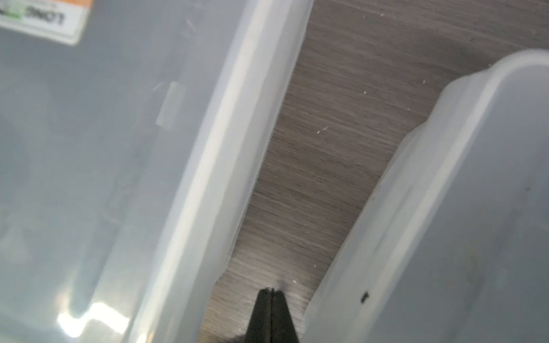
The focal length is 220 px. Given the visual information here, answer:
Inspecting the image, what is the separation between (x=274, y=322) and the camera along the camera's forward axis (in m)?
0.073

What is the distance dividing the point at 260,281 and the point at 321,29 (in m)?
0.184

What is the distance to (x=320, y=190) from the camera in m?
0.161

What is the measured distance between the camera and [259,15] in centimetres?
7.0

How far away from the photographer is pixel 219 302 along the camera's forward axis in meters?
0.156

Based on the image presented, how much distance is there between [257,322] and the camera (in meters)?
0.073

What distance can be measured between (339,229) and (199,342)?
0.120m

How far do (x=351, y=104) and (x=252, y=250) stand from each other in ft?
0.405

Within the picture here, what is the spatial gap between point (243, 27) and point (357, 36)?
140mm

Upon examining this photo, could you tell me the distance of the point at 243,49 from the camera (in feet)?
0.224

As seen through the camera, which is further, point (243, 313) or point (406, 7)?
point (406, 7)

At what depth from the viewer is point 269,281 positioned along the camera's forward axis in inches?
6.12

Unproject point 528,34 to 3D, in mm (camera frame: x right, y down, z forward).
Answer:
(188, -94, 163)

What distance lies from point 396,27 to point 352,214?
0.139m

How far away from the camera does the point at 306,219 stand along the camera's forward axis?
0.159 meters

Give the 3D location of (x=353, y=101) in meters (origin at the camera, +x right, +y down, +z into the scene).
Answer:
(0.059, -0.049, 0.167)

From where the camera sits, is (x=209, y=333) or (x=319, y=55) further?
(x=319, y=55)

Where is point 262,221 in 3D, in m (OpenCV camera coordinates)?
(-0.009, 0.033, 0.161)

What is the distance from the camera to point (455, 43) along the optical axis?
16.7cm

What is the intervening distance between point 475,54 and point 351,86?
0.309 feet
